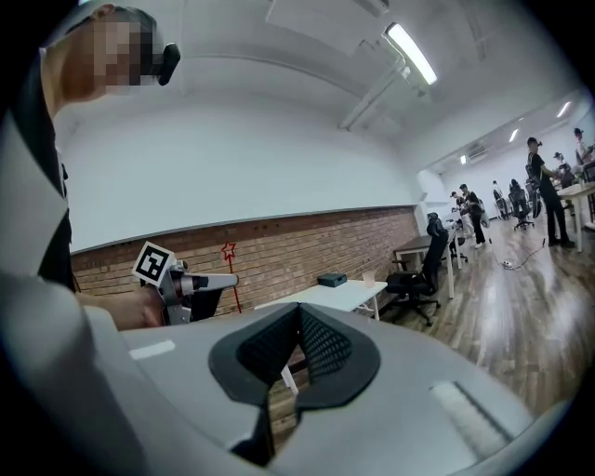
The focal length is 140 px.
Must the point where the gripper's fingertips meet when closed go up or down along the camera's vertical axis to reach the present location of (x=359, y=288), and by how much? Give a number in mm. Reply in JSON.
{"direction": "down", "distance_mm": 316}

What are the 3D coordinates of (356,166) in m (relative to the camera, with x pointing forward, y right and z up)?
(1.713, 0.759, 0.924)

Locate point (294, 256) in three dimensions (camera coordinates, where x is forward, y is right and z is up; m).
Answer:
(1.241, -0.054, -0.188)

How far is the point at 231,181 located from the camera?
1.002 meters

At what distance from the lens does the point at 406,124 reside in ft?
6.943

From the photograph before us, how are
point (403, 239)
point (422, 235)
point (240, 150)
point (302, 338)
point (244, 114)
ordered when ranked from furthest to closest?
1. point (422, 235)
2. point (403, 239)
3. point (244, 114)
4. point (240, 150)
5. point (302, 338)

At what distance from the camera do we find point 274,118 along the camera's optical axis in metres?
1.319

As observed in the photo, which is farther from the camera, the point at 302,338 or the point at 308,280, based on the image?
the point at 308,280

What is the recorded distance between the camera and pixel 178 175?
2.735 ft

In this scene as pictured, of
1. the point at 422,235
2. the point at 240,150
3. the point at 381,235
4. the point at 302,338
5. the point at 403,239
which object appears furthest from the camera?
the point at 422,235

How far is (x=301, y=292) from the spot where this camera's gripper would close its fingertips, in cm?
114.7

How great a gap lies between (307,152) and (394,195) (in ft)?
5.325

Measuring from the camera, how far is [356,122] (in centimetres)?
174.5

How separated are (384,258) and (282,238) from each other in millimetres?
1471

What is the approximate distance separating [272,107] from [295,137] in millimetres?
554

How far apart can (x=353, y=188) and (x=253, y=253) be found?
4.375 feet

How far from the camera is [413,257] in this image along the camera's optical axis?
2198 mm

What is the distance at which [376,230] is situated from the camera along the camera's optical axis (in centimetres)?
181.0

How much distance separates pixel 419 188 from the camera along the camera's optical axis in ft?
7.786

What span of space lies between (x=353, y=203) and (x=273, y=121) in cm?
130.5

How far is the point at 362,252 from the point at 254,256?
1231mm

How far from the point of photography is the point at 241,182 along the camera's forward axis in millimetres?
1036

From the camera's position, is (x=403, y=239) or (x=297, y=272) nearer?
(x=297, y=272)

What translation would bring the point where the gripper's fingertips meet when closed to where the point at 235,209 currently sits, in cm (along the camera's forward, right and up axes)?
(87.5, -47.4, 24.3)

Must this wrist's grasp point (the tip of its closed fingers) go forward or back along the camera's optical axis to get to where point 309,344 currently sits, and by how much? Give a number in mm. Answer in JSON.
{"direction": "back", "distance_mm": 20}

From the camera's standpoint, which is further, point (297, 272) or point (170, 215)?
point (297, 272)

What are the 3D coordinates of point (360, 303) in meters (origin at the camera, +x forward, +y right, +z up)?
(0.691, 0.328, -0.376)
